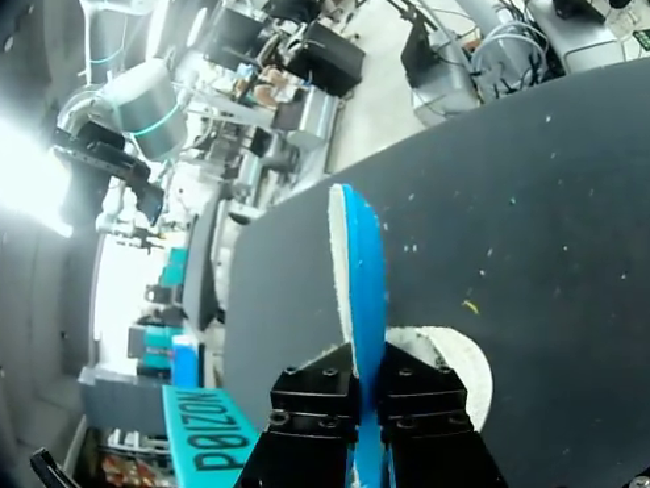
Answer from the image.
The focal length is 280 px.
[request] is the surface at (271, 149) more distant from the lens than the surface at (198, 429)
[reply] Yes
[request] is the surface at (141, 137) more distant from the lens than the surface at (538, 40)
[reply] No
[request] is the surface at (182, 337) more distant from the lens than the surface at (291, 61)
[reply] No
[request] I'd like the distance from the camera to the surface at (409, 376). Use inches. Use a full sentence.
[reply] The z-distance from the camera to the surface at (409, 376) is 3.1 inches.
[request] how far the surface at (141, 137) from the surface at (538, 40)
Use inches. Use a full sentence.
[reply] The actual distance between the surface at (141, 137) and the surface at (538, 40) is close to 41.9 inches.
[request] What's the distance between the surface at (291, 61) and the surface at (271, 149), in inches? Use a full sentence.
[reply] The 3D distance between the surface at (291, 61) and the surface at (271, 149) comes to 30.1 inches.
